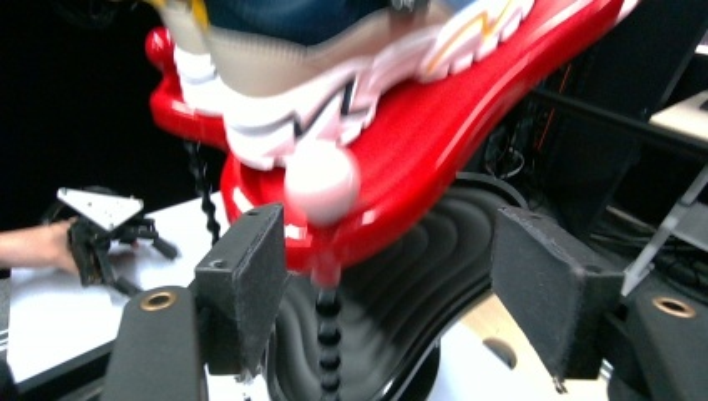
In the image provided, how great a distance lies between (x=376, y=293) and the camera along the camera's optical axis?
1.144 ft

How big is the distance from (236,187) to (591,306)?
16.3cm

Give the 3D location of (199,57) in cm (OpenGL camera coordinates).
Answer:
(-9.6, 8.9, -22.6)

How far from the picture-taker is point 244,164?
202mm

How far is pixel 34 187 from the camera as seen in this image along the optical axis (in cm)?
103.1

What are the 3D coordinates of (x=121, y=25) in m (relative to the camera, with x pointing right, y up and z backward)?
(-0.626, 0.469, -0.970)

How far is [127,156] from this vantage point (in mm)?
1140

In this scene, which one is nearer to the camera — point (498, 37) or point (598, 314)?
point (598, 314)

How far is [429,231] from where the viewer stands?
369 mm

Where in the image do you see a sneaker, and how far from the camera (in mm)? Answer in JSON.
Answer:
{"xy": [334, 76], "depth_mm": 180}

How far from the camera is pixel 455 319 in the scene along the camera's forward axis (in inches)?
11.88

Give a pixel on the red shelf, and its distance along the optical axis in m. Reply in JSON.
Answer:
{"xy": [468, 126], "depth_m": 0.178}

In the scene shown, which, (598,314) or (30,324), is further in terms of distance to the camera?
(30,324)

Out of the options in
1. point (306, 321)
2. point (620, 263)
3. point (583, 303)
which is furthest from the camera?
point (620, 263)

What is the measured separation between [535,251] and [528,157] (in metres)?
1.940

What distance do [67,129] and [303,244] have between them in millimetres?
1176

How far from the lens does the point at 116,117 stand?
1.069 meters

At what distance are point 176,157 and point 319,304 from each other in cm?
122.2

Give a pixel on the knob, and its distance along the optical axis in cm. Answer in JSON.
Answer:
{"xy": [323, 177], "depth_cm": 13.6}

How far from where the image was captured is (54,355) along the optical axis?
1.457 feet
